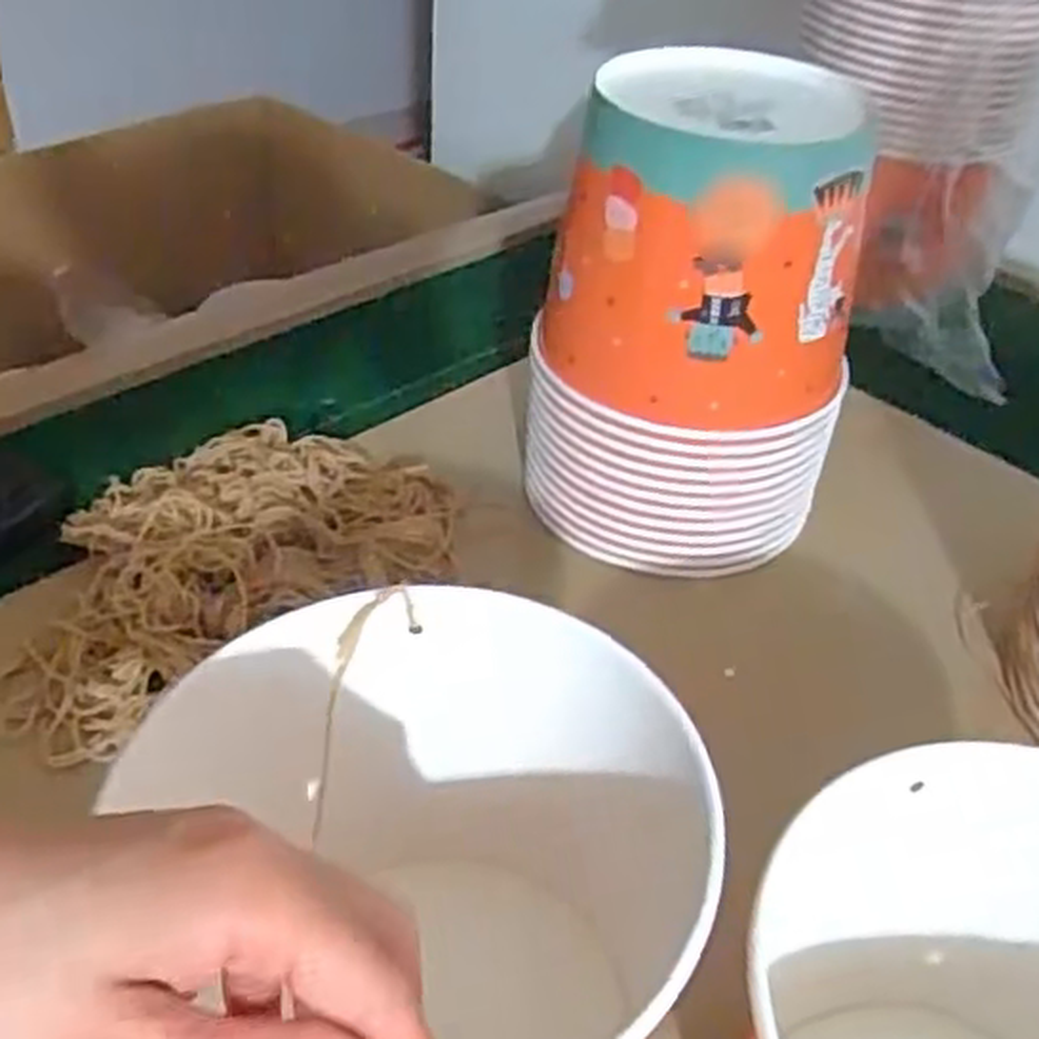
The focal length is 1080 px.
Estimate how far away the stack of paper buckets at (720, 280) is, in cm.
53.3
